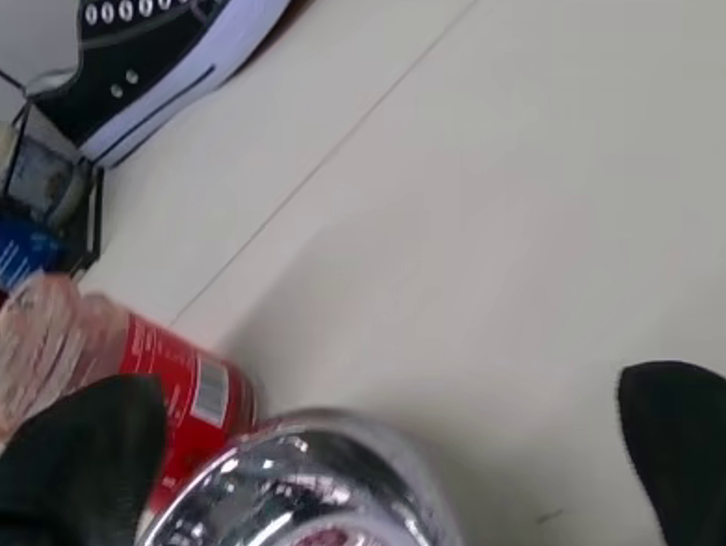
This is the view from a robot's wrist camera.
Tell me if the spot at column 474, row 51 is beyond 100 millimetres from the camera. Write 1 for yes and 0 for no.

1

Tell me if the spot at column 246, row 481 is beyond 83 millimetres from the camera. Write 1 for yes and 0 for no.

1

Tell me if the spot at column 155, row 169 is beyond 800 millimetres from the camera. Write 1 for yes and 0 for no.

0

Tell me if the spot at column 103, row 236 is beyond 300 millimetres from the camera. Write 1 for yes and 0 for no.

1

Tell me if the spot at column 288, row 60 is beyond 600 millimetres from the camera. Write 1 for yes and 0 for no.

0

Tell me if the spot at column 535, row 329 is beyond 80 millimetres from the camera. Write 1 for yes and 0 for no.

1

